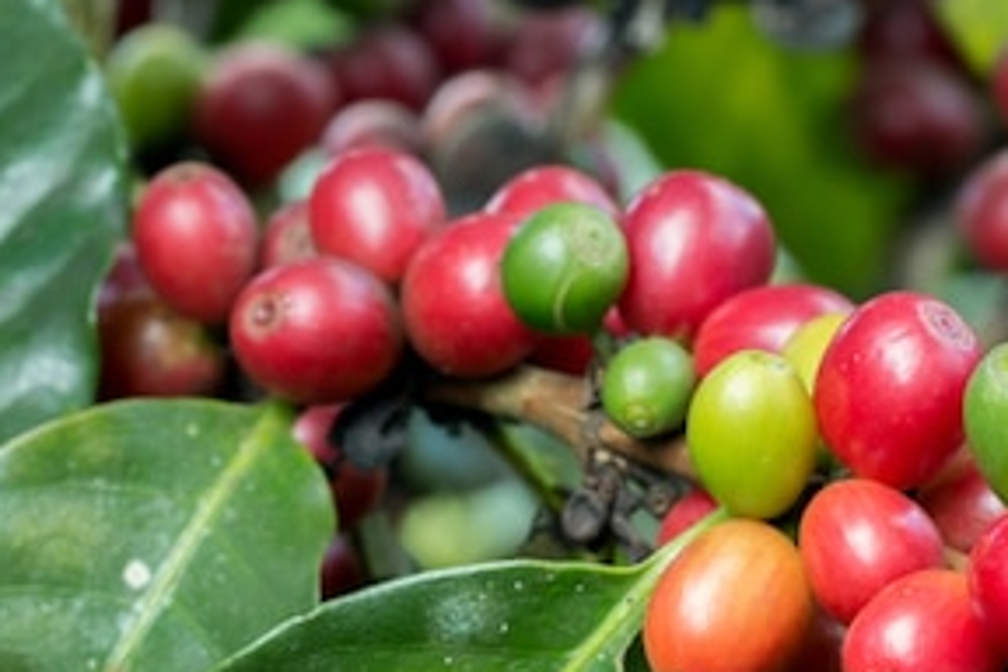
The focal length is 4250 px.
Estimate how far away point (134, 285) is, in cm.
40.8
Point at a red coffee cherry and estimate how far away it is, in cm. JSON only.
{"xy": [897, 386], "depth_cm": 34.2}
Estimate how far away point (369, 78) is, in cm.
54.7
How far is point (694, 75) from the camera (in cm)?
63.8
